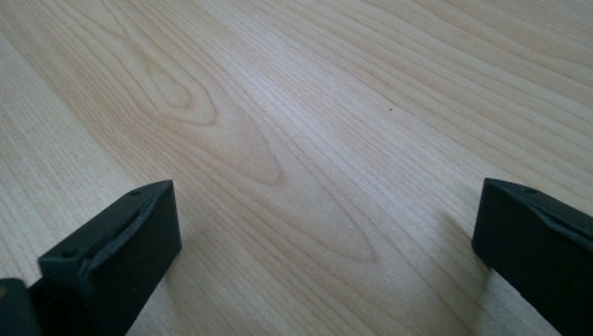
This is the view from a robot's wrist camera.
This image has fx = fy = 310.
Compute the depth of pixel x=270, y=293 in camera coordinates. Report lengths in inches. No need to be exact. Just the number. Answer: 4
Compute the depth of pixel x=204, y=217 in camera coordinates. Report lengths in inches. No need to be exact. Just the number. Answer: 5
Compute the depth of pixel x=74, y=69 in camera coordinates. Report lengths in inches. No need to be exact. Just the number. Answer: 6
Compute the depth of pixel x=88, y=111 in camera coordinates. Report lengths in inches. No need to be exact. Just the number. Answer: 5
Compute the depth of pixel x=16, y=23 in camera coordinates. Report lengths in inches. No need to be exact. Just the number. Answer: 7
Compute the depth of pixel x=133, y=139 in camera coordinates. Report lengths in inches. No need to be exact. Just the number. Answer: 5
